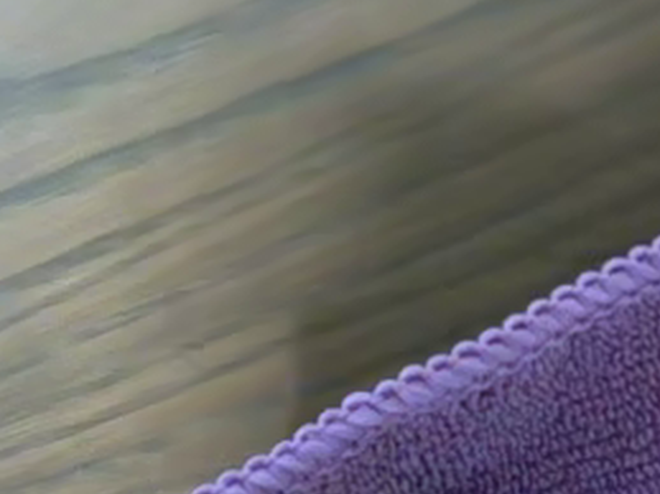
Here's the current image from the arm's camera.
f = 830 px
Measured from the camera, the surface at 133,222 is 12.5 cm away.
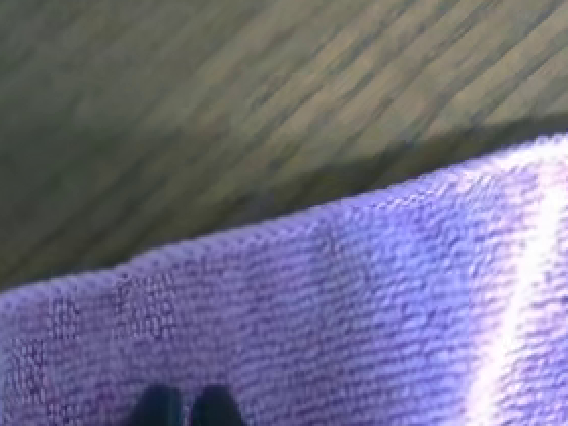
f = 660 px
Measured from the camera, the surface at 398,151 is 12.6 cm away.
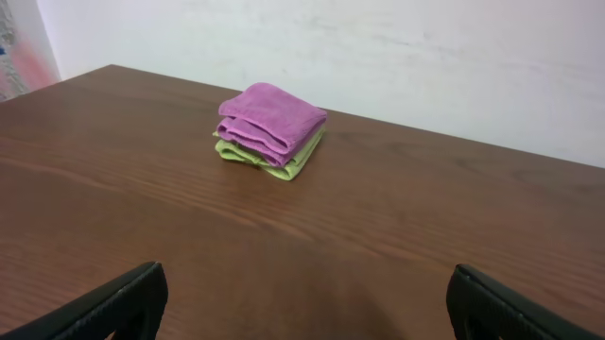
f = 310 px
Measured from the camera, the surface at 404,307 is 27.5 cm away.
